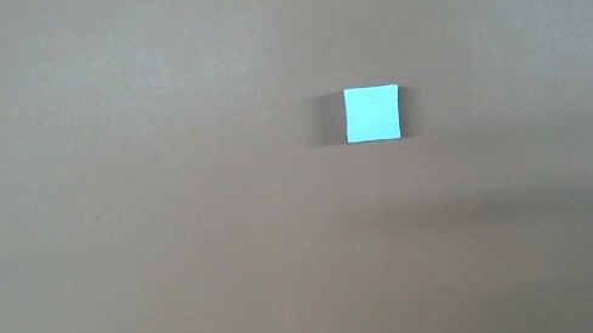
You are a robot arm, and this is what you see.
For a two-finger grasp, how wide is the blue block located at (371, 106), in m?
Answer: About 0.06 m, judging by the image.
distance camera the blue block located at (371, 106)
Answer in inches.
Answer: Somewhere near 21 in.
